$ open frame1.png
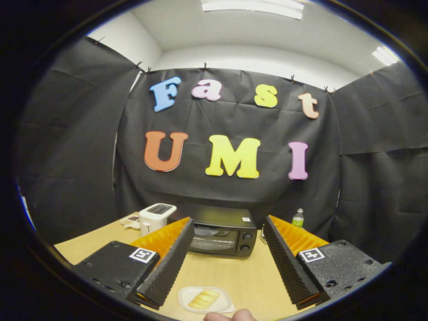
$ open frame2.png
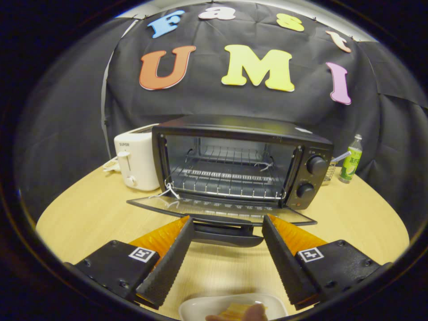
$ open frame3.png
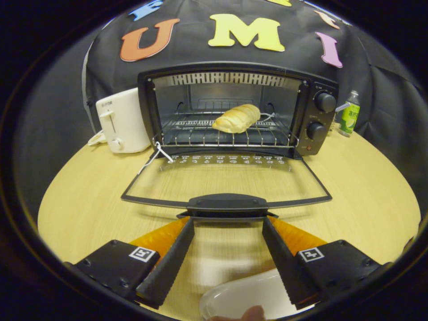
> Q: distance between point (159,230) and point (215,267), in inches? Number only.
2.9
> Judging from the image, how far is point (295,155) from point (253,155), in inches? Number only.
3.0
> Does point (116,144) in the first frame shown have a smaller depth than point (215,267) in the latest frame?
No
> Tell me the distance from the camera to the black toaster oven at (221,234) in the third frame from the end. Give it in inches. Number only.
17.1
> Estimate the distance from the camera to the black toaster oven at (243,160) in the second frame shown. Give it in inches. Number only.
16.3
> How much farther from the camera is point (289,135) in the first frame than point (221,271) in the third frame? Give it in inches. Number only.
31.5
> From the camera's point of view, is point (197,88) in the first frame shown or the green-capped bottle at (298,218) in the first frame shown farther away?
point (197,88) in the first frame shown
